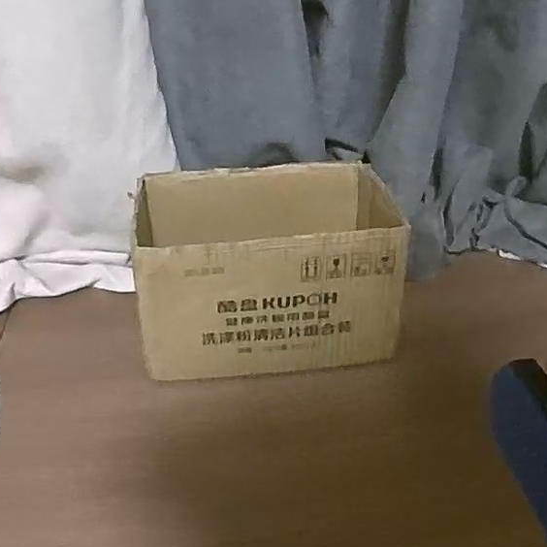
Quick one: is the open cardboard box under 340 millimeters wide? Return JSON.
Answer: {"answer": true}
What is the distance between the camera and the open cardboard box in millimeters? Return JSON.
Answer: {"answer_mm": 490}
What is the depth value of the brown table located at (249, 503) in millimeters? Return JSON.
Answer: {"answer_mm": 403}
